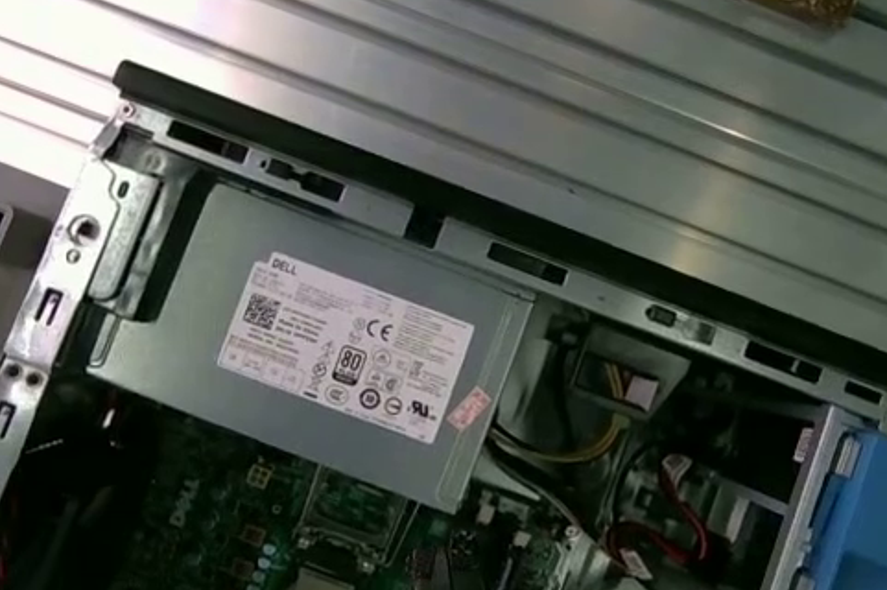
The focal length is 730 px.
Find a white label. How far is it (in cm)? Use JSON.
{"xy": [318, 334], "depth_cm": 24.7}
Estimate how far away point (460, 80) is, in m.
0.42
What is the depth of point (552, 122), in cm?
42.0
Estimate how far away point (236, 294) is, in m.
0.25
